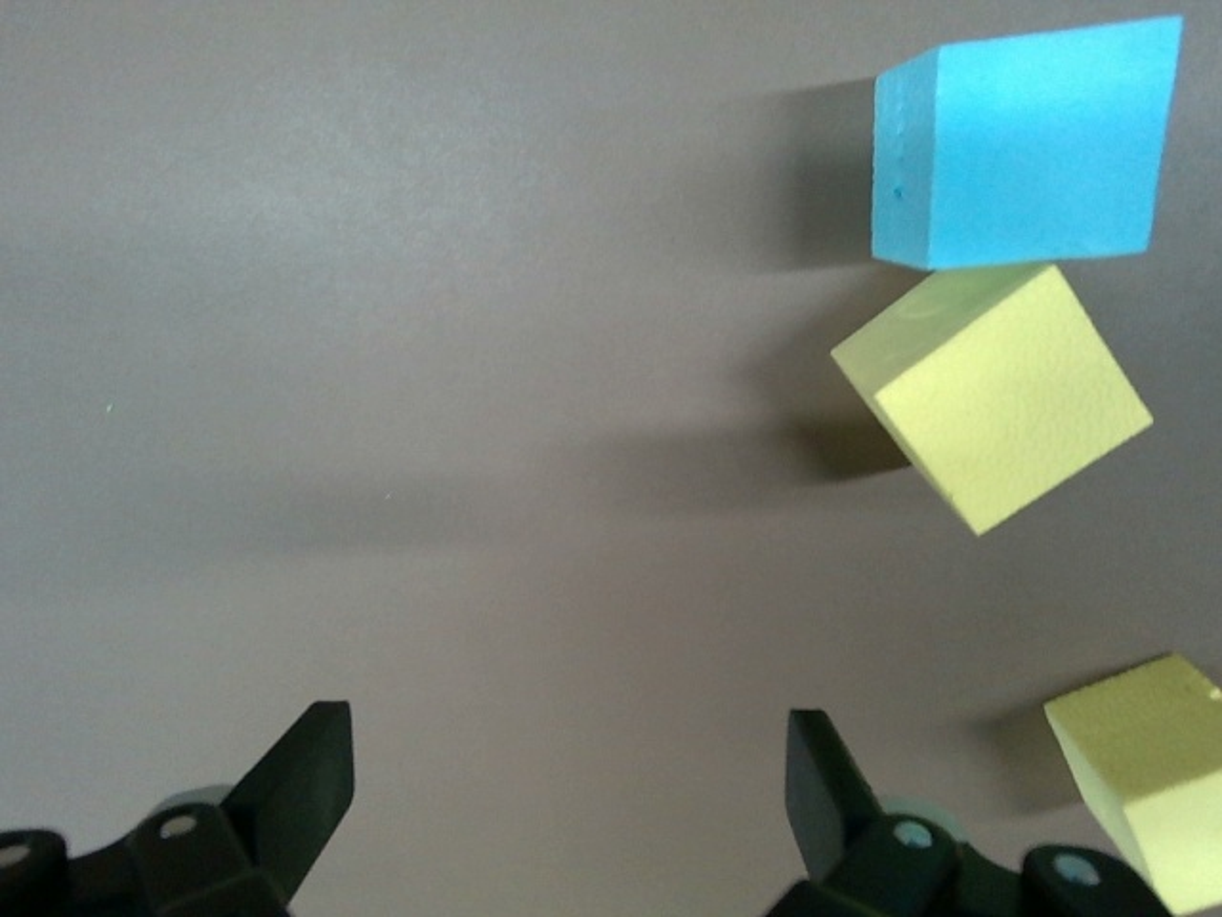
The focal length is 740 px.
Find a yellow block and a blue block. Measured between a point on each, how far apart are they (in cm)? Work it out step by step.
Yellow block: pixel (986, 371), depth: about 21.7 cm
Blue block: pixel (1016, 144), depth: about 19.8 cm
Gap across the image: about 5.9 cm
Depth gap = 21.7 - 19.8 = 1.9 cm
Distance = sqrt(gap across the image^2 + depth gap^2) = sqrt(5.9^2 + 1.9^2) = 6.2 cm
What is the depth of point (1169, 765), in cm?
27.8
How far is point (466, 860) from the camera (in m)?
0.38
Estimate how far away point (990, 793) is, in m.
0.35
